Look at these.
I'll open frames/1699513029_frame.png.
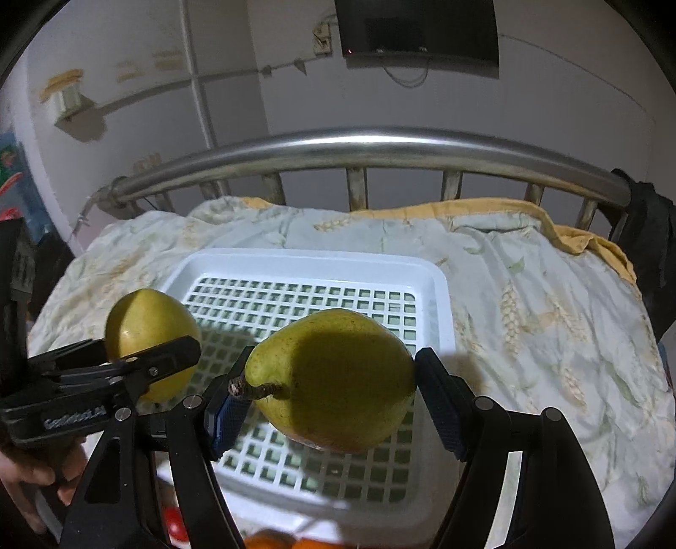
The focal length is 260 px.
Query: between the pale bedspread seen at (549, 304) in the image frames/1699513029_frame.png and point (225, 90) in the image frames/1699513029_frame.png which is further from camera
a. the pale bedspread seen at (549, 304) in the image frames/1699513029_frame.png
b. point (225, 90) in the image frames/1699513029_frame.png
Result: b.
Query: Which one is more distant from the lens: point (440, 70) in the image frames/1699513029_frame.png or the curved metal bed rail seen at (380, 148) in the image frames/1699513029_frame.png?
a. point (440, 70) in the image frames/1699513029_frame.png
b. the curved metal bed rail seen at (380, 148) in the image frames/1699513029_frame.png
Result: a.
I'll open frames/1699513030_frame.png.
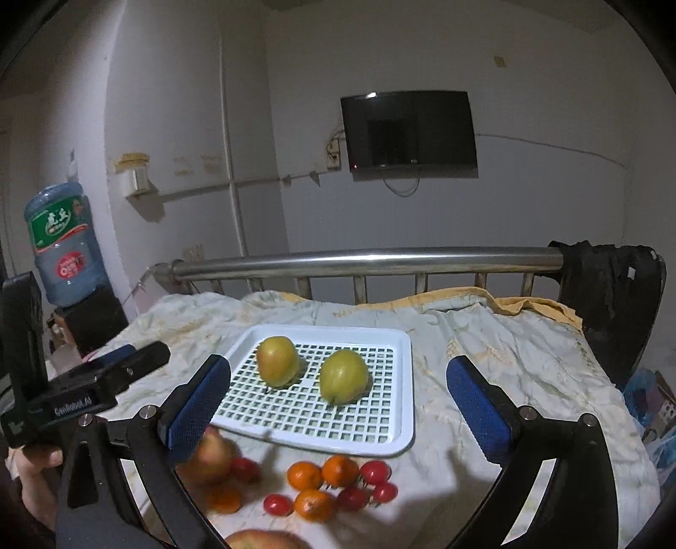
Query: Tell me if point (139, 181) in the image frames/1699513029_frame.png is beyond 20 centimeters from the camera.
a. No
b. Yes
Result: b.
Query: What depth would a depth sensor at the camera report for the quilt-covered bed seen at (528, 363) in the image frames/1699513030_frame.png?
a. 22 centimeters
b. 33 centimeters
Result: b.
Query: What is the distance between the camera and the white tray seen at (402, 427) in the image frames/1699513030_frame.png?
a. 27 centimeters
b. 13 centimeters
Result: a.
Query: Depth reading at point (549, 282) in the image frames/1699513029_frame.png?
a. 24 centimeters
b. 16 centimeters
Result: a.
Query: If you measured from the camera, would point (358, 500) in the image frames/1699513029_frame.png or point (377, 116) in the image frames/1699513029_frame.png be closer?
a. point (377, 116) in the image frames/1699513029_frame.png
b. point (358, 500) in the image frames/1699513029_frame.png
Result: b.
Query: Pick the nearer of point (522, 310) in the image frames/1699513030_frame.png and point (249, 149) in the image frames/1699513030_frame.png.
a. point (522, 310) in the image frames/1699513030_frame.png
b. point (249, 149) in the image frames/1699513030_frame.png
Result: a.
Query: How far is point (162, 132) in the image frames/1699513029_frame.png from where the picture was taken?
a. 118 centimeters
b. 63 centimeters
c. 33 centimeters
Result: b.
